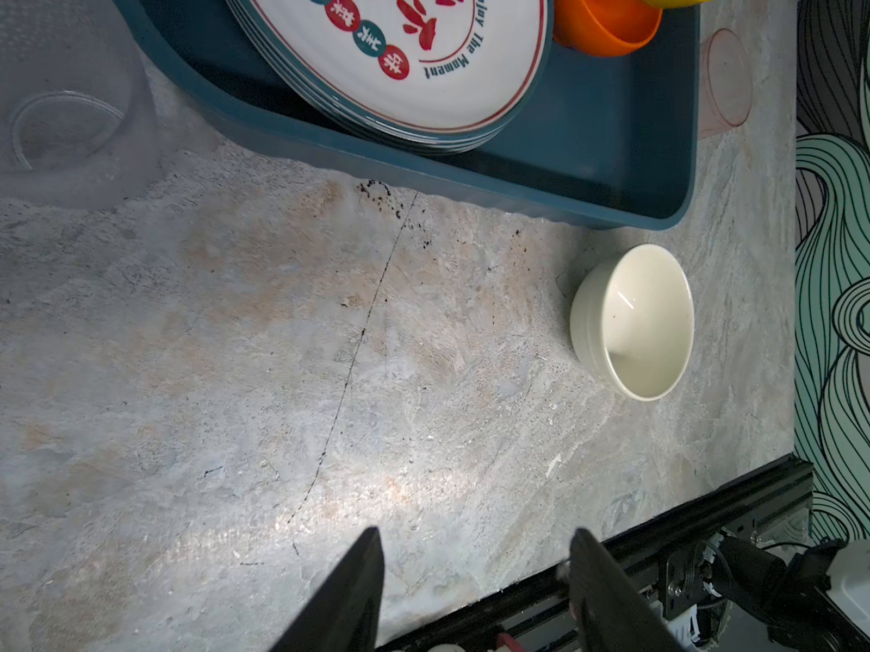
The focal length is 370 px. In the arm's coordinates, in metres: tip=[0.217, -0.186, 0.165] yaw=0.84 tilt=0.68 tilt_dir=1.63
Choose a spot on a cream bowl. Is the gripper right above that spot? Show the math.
Cream bowl: pixel (635, 322)
Going straight down, the gripper lands at: (346, 422)
Offset right in the image ≈ 0.255 m
Offset up in the image ≈ 0.062 m
Image right, in the arm's axes = (cos(yaw), sin(yaw)) = (cos(0.84), sin(0.84)) = (0.667, 0.745)
Image up, in the arm's axes = (-sin(yaw), cos(yaw)) = (-0.745, 0.667)
Move = offset right × image right + offset up × image up = 0.255 × (0.667, 0.745) + 0.062 × (-0.745, 0.667) = (0.124, 0.231) m
Target = tip + move = (0.217, -0.186) + (0.124, 0.231) = (0.341, 0.045) m
Distance to move = √(0.124² + 0.231²) = 0.262 m
Lined up (within 0.02 m)? 0.262 ≥ 0.02, so no
